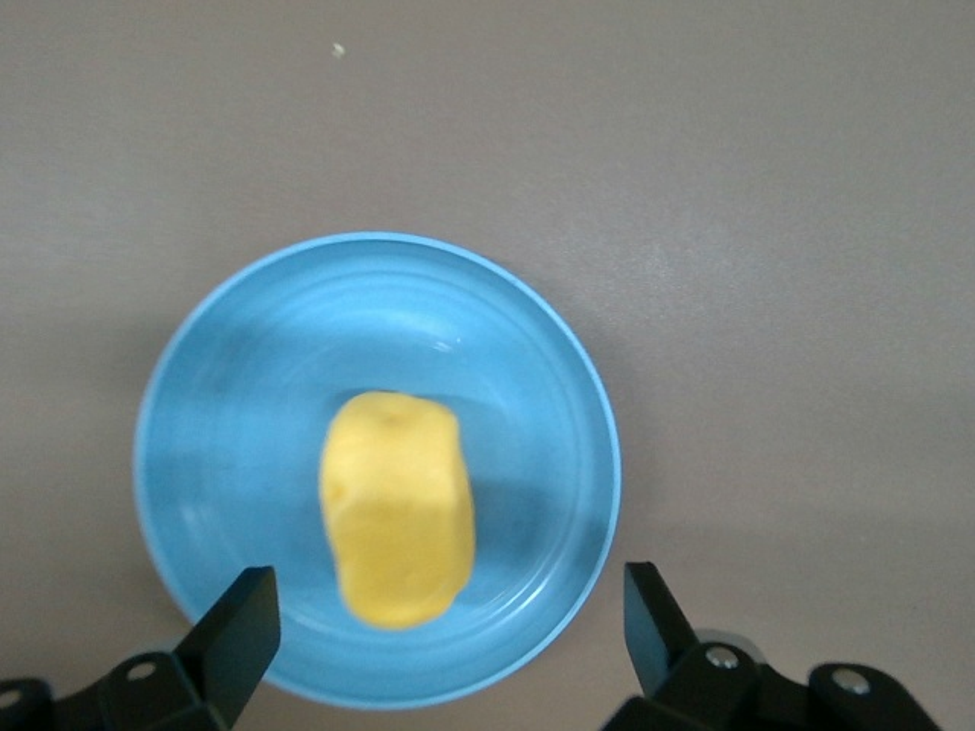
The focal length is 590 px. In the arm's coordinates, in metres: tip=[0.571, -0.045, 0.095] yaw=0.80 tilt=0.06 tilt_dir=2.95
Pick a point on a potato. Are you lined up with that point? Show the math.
Potato: at (396, 507)
Where the gripper would land: (466, 511)
Error right in the picture ~ -0.025 m
Error up in the picture ~ 0.005 m
Picture right, in the arm's axes = (cos(yaw), sin(yaw)) = (cos(0.80), sin(0.80)) = (0.697, 0.717)
Picture up, in the arm's axes = (-sin(yaw), cos(yaw)) = (-0.717, 0.697)
Move = error right * picture right + error up * picture up = -0.025 * (0.697, 0.717) + 0.005 * (-0.717, 0.697) = (-0.021, -0.014) m
Goal = tip + move = (0.571, -0.045) + (-0.021, -0.014) = (0.550, -0.059) m
Length of the move = sqrt((-0.021)**2 + (-0.014)**2) = 0.025 m
Lined up (within 0.02 m)? 0.025 >= 0.02, so no
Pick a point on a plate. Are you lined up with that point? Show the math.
Plate: at (229, 457)
Where the gripper would land: (466, 511)
Error right in the picture ~ -0.106 m
Error up in the picture ~ 0.016 m
Picture right, in the arm's axes = (cos(yaw), sin(yaw)) = (cos(0.80), sin(0.80)) = (0.697, 0.717)
Picture up, in the arm's axes = (-sin(yaw), cos(yaw)) = (-0.717, 0.697)
Move = error right * picture right + error up * picture up = -0.106 * (0.697, 0.717) + 0.016 * (-0.717, 0.697) = (-0.085, -0.065) m
Goal = tip + move = (0.571, -0.045) + (-0.085, -0.065) = (0.486, -0.110) m
Length of the move = sqrt((-0.085)**2 + (-0.065)**2) = 0.107 m
Lined up (within 0.02 m)? 0.107 >= 0.02, so no
